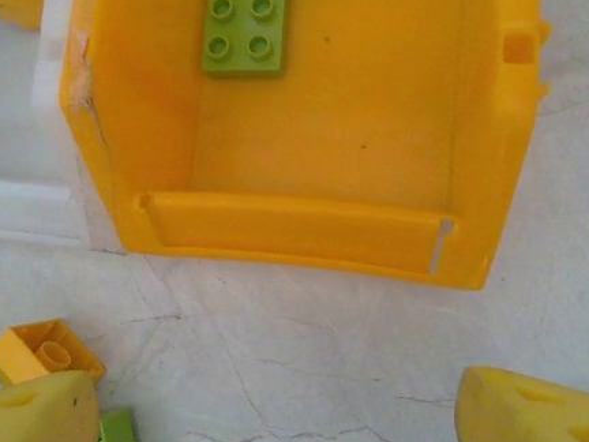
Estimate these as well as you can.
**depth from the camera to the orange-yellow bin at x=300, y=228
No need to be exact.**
17 cm

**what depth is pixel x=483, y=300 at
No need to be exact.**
19 cm

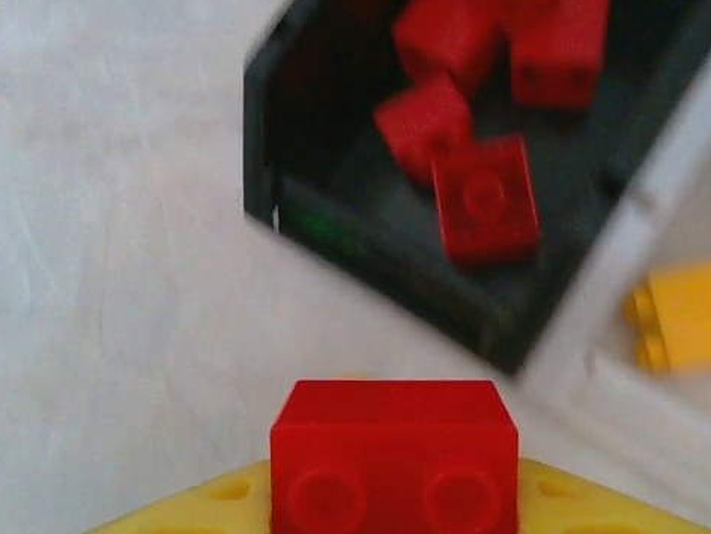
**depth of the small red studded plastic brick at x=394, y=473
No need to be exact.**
7 cm

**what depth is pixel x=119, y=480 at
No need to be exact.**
26 cm

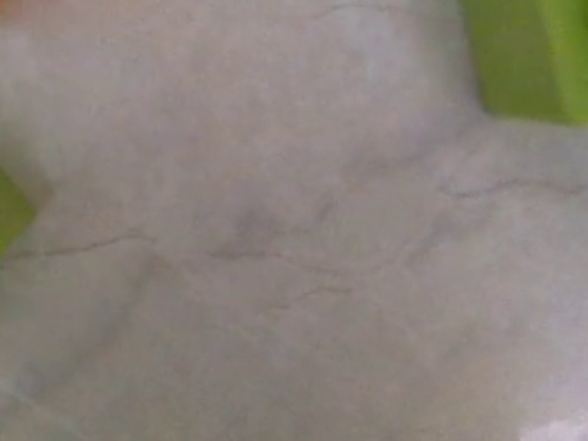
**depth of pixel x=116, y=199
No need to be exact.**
8 cm

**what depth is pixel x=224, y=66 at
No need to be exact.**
8 cm

